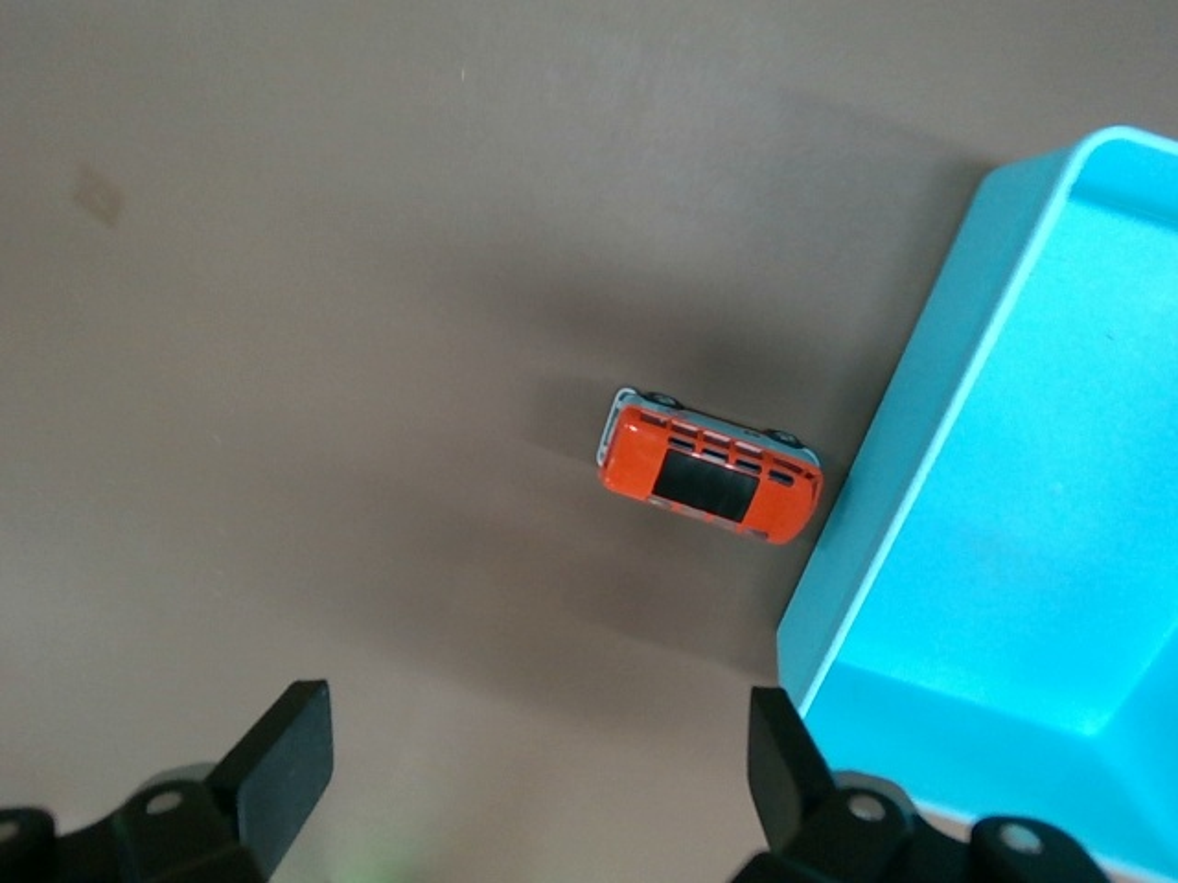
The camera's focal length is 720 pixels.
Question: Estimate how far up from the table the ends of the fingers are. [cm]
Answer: 26.2 centimetres

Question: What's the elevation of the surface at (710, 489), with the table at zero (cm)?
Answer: 5.7 centimetres

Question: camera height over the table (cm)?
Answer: 39.6 centimetres

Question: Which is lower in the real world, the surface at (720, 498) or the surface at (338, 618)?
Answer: the surface at (338, 618)

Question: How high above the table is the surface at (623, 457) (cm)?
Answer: 5.8 centimetres

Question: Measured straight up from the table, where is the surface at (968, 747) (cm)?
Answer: 4.7 centimetres

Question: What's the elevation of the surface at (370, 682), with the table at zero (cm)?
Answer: 0.0 centimetres

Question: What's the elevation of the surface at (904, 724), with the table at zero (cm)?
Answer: 4.5 centimetres

